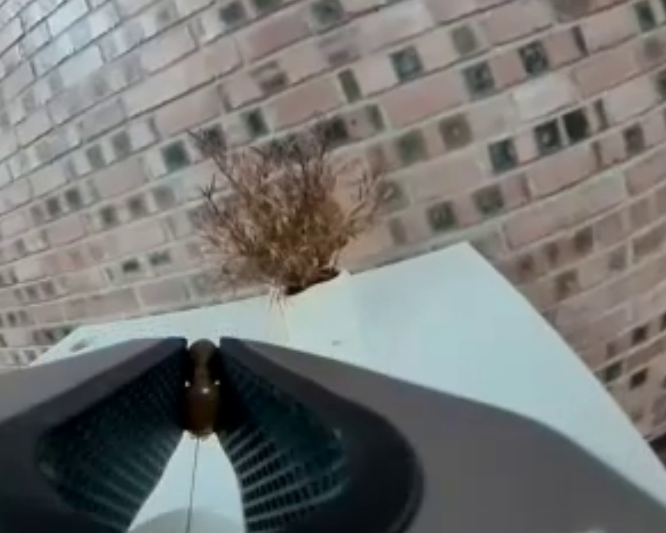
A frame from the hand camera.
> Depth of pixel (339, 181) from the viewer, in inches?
The z-distance from the camera to pixel (339, 181) is 21.3 in.
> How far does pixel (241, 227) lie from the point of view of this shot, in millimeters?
From the lens, pixel (241, 227) is about 354 mm away.
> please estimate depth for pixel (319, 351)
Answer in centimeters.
From the lens, pixel (319, 351) is about 41.7 cm away.
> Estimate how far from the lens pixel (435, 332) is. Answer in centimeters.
Pixel (435, 332) appears at a camera distance of 40.1 cm.
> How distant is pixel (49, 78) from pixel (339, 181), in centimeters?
The distance from pixel (339, 181) to pixel (49, 78) is 61.0 cm.
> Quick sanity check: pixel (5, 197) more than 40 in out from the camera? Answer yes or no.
No.
